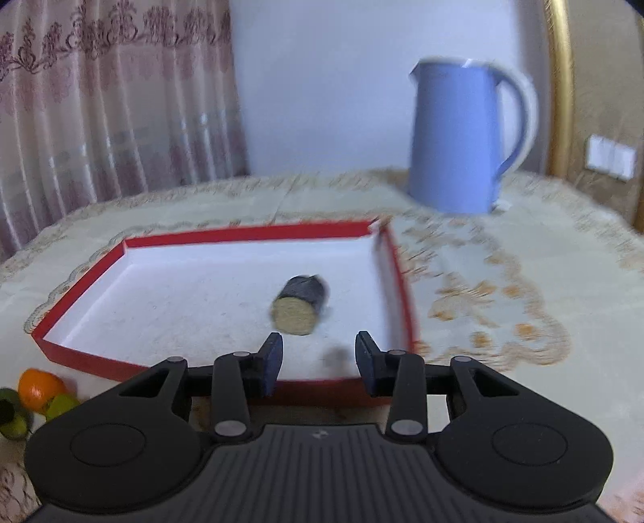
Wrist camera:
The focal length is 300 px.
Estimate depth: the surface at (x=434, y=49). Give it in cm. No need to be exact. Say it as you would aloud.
Seventy-three centimetres.
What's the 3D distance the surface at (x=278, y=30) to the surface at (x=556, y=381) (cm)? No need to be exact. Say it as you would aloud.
One hundred thirty-three centimetres.
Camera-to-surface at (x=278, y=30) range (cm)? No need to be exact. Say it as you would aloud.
Ninety-two centimetres.
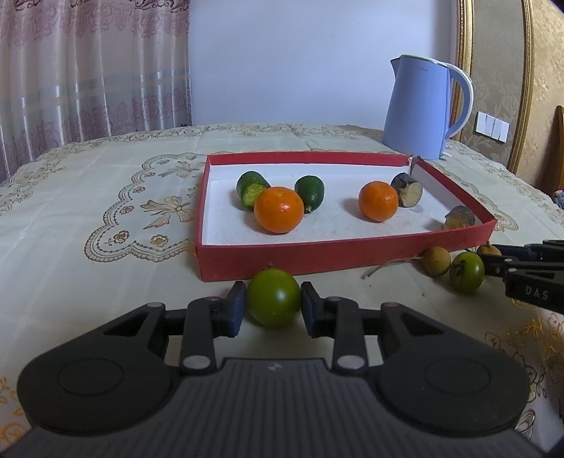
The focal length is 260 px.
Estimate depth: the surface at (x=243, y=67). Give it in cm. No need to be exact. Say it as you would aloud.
One hundred six centimetres.
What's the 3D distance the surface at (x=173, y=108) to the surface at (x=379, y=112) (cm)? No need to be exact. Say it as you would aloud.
One hundred centimetres.
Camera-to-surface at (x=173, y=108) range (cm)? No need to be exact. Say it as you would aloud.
One hundred eighteen centimetres.
